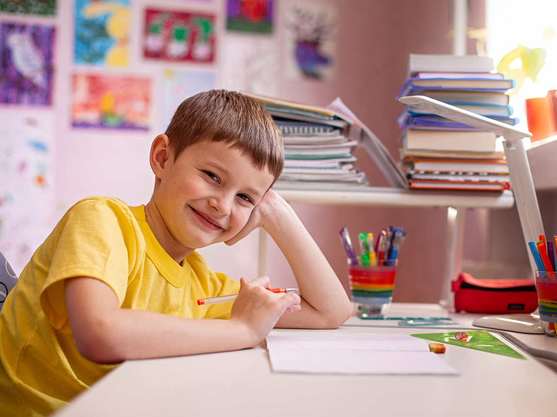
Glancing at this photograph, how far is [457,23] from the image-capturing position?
6.19ft

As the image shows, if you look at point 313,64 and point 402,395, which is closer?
point 402,395

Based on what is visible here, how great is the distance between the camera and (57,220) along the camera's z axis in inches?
80.3

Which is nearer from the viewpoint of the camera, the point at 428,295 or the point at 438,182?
the point at 438,182

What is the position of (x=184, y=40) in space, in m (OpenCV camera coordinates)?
(-0.38, -0.69, 2.08)

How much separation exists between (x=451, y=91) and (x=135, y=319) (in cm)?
84

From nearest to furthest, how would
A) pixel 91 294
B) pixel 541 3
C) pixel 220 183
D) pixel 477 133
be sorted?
1. pixel 91 294
2. pixel 220 183
3. pixel 477 133
4. pixel 541 3

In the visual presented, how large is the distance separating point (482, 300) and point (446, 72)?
1.68 feet

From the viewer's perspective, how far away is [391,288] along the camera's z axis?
1079 millimetres

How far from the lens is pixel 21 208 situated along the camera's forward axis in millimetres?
2025

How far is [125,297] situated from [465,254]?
57.8 inches

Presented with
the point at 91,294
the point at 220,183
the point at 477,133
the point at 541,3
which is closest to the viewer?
the point at 91,294

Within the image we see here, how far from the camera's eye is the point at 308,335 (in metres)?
0.80

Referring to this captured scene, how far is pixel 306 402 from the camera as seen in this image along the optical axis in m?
0.45

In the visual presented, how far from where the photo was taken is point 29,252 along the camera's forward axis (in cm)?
204

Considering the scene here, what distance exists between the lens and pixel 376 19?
6.88ft

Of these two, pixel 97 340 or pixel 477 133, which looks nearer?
pixel 97 340

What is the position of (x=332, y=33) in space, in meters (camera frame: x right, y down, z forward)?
(0.22, -0.73, 2.10)

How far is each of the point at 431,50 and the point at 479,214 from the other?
0.70 metres

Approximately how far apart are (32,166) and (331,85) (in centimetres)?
125

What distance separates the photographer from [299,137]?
1145 mm

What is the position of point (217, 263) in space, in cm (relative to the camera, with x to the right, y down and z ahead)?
(-25, 23, 208)

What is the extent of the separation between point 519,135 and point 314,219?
1.20 metres
